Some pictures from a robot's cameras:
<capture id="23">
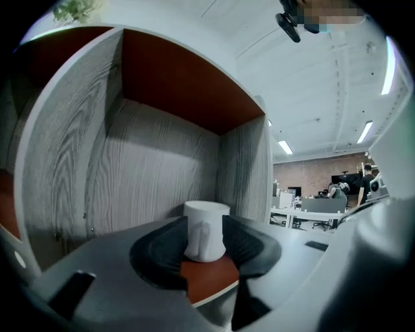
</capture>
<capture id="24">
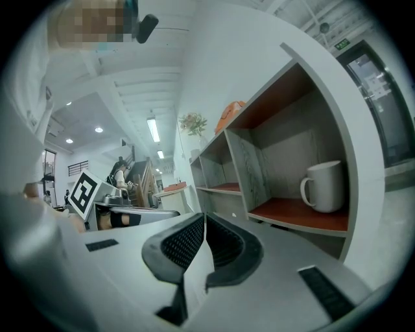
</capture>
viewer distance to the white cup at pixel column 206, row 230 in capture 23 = 123 millimeters
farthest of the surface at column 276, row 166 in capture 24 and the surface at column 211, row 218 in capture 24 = The surface at column 276, row 166 in capture 24
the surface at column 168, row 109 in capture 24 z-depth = 2194 millimeters
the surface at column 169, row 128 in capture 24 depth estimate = 2915 millimeters
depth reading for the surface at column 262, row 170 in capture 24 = 322 millimeters
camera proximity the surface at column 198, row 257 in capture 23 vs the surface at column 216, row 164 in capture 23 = The surface at column 198, row 257 in capture 23
